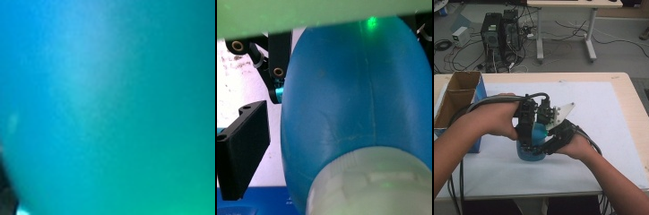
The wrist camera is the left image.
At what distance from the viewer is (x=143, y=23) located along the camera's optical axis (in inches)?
1.92

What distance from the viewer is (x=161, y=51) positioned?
0.048 meters

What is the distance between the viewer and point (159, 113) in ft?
0.162

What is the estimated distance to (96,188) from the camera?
0.055m

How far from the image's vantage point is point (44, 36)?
5.4cm

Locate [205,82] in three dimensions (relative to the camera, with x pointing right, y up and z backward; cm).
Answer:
(1.0, 0.3, -4.7)

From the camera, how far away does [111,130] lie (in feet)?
0.172

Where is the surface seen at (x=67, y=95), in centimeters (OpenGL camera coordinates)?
(-0.4, 0.1, -5.4)

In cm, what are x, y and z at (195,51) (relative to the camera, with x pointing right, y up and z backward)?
(0.9, 0.6, -4.7)

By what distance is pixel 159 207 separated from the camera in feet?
0.167

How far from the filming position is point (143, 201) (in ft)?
0.170

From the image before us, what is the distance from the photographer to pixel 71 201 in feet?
0.190
